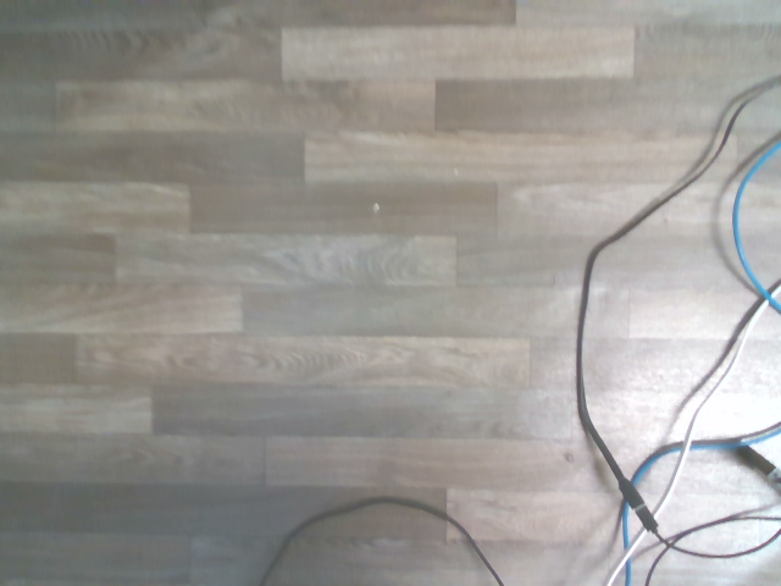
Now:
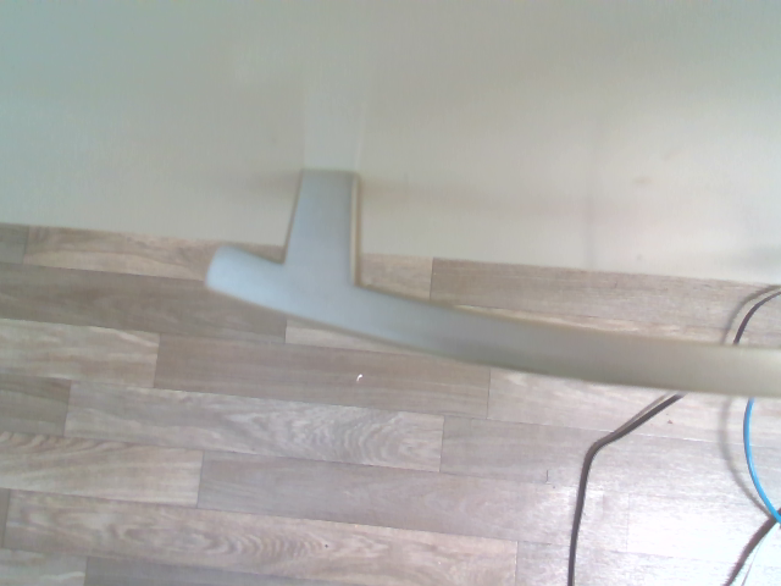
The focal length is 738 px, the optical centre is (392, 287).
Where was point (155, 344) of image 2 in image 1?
[186, 194]
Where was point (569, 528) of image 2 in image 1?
[575, 322]
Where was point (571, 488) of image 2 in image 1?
[576, 288]
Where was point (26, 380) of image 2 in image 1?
[74, 236]
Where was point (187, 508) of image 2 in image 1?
[234, 335]
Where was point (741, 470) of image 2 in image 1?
[732, 258]
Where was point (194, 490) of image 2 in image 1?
[239, 319]
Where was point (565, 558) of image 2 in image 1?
[573, 348]
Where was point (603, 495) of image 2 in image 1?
[605, 291]
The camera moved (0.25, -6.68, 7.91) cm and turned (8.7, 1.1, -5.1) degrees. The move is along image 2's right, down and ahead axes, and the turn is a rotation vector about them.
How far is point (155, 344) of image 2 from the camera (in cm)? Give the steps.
Same point in image 1: (186, 194)
Lens distortion: small
Without the rotation = (186, 194) rotated by (-8.7, -1.1, 5.1) degrees = (177, 288)
Shift in y = 288 - 344 = -56 px
Pixels from centre = 288 - 287 = 1 px
Depth = (focal length · move down - pixels from centre · move ahead) / shift = (738 · (-6.68) - 1 · 7.91) / (-56) = (-4929.84 - 7.91) / (-56) = -4937.75 / (-56) = 88.2 cm
